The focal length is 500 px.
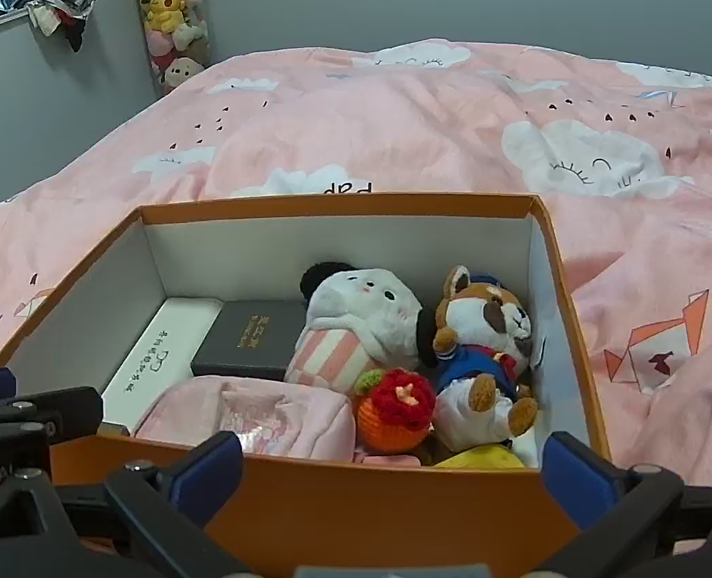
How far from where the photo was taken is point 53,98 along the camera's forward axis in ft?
4.81

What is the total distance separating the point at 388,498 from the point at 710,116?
828 mm

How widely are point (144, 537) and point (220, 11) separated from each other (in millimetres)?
2215

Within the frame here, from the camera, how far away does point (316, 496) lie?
0.17 meters

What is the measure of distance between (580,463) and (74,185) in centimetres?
75.8

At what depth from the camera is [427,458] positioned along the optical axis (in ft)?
0.89

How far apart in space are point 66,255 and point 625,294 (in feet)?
1.77

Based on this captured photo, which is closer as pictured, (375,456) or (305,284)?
(375,456)

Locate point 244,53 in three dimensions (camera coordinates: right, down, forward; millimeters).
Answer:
(-473, -980, 1953)

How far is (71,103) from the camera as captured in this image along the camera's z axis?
1.55m

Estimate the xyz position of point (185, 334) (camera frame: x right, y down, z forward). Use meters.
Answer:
(-0.128, 0.033, 0.370)

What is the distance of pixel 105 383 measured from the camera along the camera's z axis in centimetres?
32.7

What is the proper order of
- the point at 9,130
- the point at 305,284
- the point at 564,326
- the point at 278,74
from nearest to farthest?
the point at 564,326 → the point at 305,284 → the point at 278,74 → the point at 9,130

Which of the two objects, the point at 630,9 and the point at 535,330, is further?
the point at 630,9

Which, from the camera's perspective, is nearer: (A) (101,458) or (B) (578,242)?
(A) (101,458)

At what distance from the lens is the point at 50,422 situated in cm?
14.8

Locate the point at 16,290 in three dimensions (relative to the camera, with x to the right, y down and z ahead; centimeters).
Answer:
(-37.8, -0.4, 48.2)

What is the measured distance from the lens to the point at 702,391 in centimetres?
19.9

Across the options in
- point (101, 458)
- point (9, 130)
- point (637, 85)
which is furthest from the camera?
point (9, 130)

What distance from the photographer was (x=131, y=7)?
5.670 feet

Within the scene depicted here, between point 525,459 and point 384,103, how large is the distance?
1.350ft

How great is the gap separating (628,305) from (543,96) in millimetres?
382

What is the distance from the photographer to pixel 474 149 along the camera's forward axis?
1.605 feet
